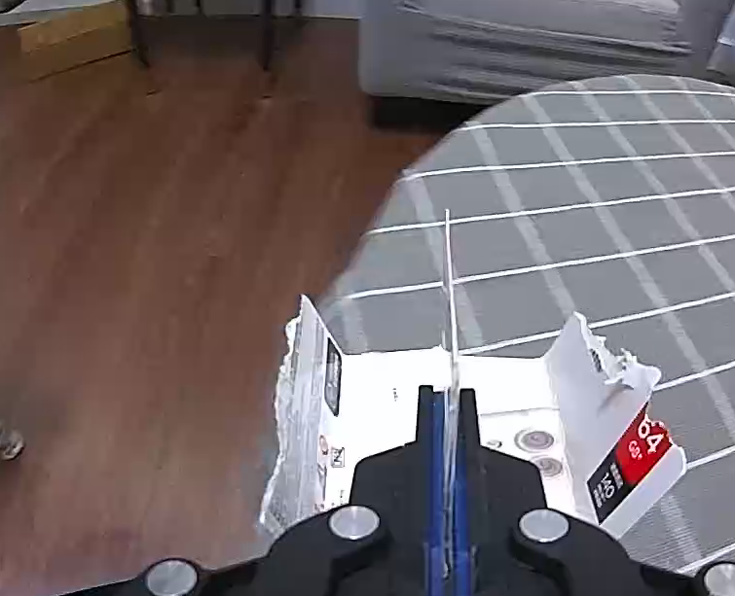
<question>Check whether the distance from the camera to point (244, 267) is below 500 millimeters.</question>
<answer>no</answer>
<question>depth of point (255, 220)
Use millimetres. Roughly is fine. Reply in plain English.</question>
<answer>Along the camera's viewing axis, point (255, 220) is 1024 millimeters out.</answer>
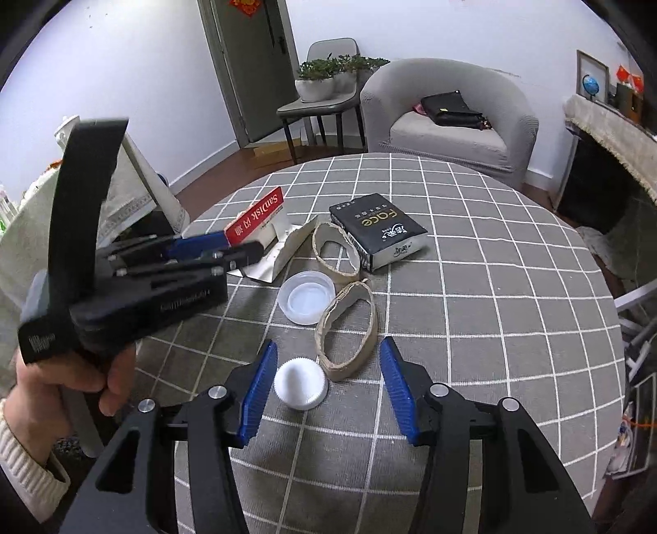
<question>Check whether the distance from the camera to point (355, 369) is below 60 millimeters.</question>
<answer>no</answer>
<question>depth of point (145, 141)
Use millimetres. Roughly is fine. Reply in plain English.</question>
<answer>Along the camera's viewing axis, point (145, 141) is 1328 millimeters out.</answer>
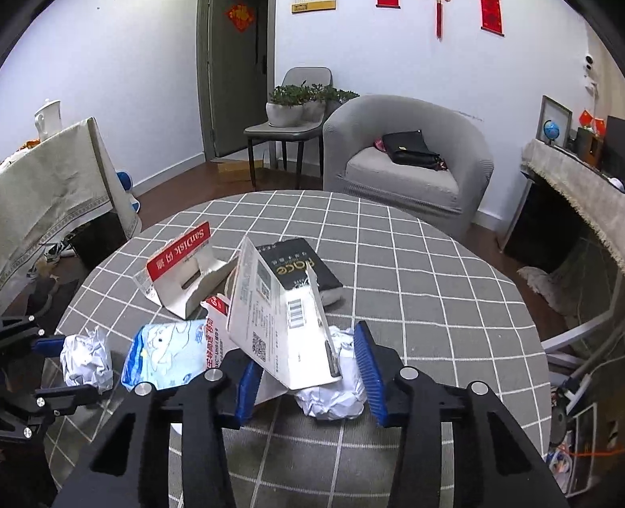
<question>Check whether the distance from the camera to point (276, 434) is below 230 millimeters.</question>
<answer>yes</answer>
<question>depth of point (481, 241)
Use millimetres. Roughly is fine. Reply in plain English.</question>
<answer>Along the camera's viewing axis, point (481, 241) is 1215 millimeters out.</answer>
